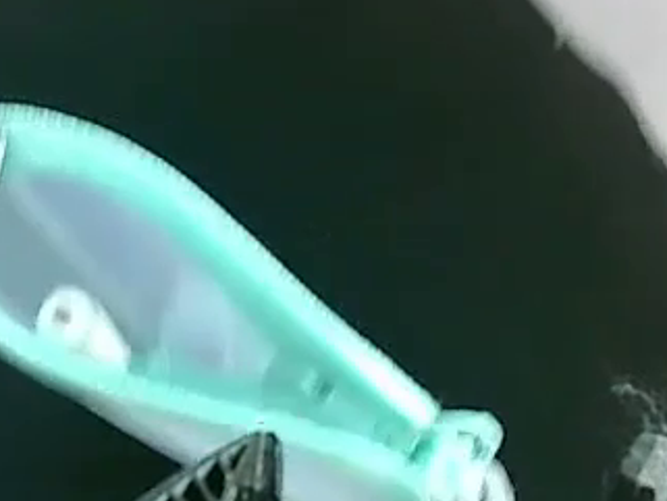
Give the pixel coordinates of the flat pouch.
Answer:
[188,314]

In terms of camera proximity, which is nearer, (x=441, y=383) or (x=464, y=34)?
(x=441, y=383)

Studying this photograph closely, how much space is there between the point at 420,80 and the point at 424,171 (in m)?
0.058

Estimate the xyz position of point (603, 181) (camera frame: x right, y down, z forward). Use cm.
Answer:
(13.9, -3.5, 48.4)

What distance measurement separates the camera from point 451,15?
1.715 ft

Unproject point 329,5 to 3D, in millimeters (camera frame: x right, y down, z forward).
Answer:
(-2, -128, 505)

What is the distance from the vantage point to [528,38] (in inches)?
20.83

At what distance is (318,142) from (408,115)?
52mm

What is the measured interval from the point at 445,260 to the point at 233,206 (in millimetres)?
101

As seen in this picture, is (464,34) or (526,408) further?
(464,34)

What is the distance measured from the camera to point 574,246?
0.458m

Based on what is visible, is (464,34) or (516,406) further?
(464,34)

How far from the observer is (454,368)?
40.8 cm

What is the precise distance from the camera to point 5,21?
45.4 cm

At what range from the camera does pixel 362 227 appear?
0.435 m

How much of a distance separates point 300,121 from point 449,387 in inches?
5.89

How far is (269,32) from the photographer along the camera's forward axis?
19.11 inches

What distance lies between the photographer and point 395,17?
0.512 metres
